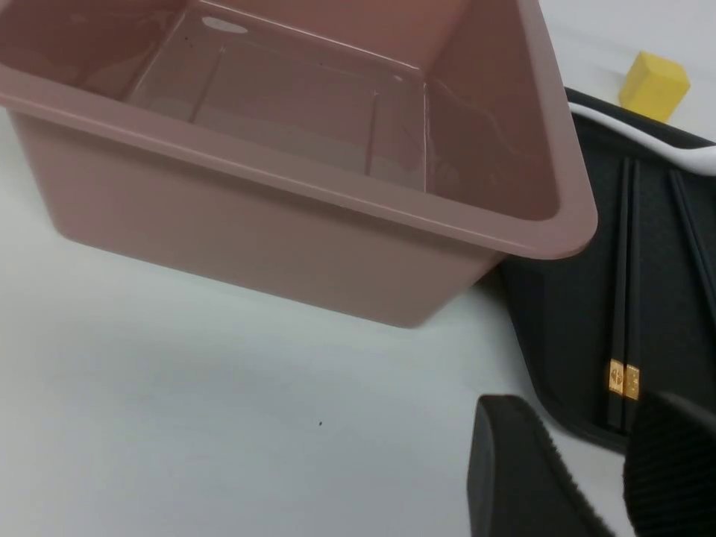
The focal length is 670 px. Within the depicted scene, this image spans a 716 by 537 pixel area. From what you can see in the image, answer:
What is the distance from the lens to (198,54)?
1.339 ft

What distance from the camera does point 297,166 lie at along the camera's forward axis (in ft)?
0.690

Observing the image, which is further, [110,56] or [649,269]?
[649,269]

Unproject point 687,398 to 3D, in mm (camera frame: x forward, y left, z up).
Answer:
(323, -152, -61)

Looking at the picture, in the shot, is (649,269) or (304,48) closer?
(649,269)

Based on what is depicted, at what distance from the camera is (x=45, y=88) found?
0.647 ft

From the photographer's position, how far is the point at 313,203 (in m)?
0.228

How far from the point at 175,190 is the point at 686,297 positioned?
0.940ft

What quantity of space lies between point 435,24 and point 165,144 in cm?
30.8

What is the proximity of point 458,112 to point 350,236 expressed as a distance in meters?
0.171

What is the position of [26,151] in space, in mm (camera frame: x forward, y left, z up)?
(224, 113, 40)

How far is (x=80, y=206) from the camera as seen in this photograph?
0.820 ft

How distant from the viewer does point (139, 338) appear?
0.256m

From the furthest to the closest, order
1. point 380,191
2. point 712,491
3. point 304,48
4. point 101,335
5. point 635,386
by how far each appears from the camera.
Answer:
point 304,48 > point 635,386 > point 101,335 > point 380,191 > point 712,491

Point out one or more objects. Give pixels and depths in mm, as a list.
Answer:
- bin (257, 223): 244 mm

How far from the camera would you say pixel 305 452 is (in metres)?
0.245

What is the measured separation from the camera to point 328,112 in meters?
0.409

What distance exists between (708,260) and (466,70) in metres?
0.179
